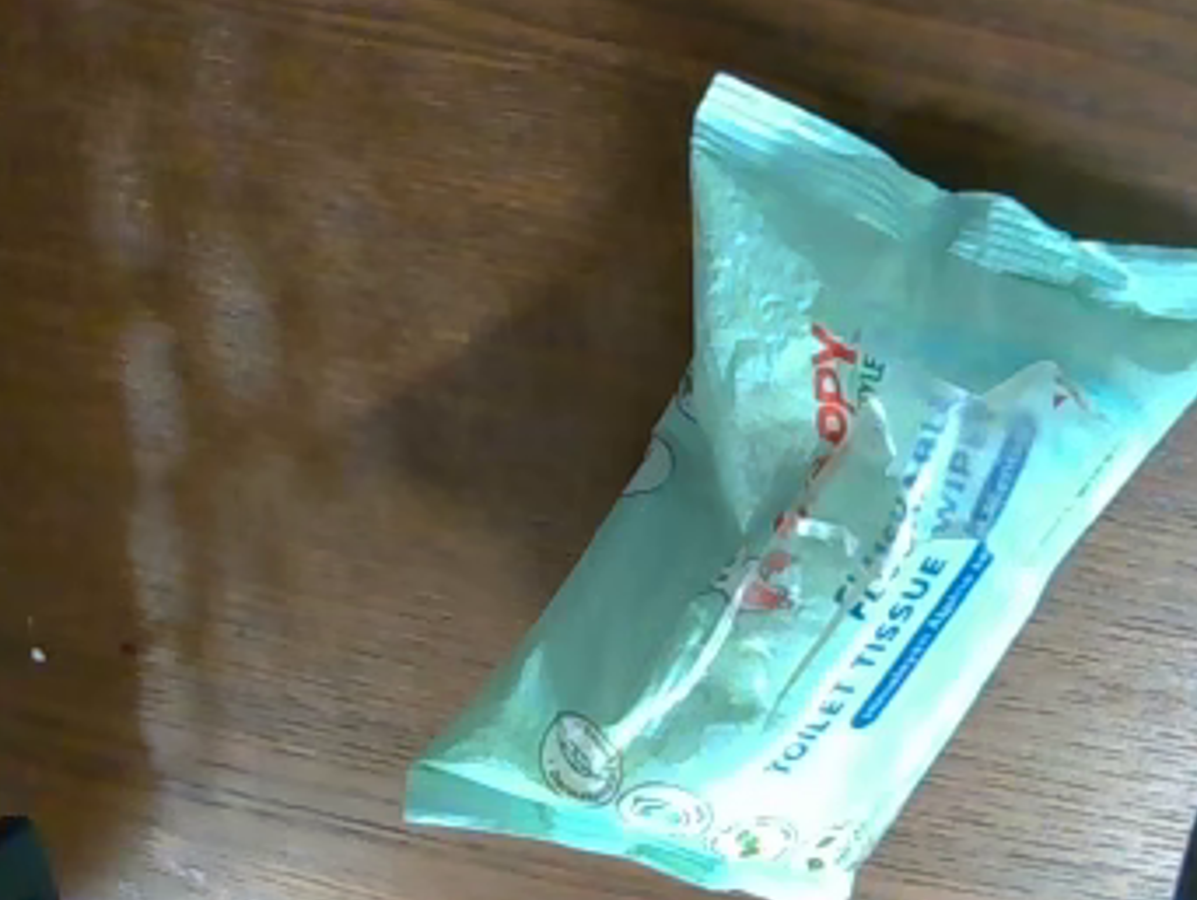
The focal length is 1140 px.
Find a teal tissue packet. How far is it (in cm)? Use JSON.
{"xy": [852, 593], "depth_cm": 14.8}
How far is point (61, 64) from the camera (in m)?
0.18
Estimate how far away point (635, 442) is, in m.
0.19
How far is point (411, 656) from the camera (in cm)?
22.0
